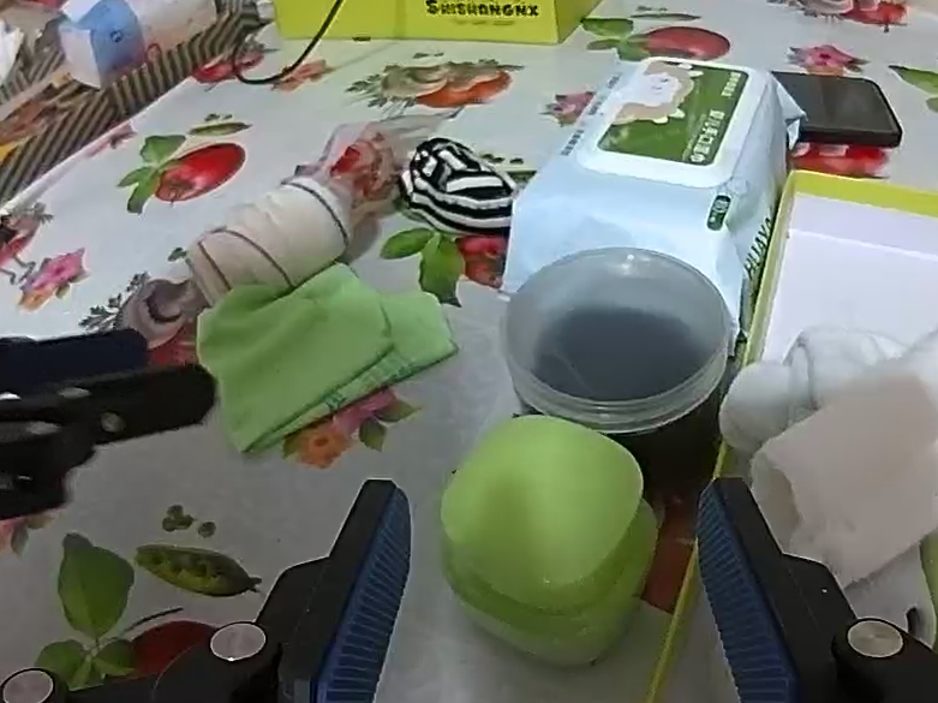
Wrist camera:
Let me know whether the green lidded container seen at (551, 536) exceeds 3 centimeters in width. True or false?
True.
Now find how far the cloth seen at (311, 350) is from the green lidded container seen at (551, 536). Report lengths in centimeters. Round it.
17 centimeters.
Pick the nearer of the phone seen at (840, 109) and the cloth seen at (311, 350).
The cloth.
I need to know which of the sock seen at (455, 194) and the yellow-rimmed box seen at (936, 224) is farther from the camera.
The sock.
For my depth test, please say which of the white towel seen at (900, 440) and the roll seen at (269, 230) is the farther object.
The roll.
